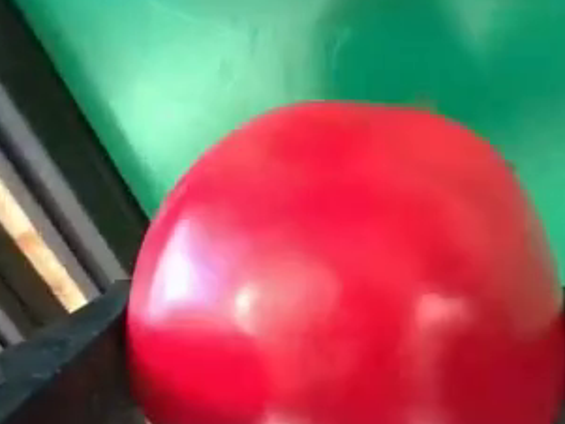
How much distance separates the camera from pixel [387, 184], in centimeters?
7.7 centimeters
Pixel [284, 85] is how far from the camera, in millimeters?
146 millimeters
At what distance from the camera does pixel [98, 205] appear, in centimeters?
17.0 centimeters
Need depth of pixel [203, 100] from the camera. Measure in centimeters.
15.5 centimeters
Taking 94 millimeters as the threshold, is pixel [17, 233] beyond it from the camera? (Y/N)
Y
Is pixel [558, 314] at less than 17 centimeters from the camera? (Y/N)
Y
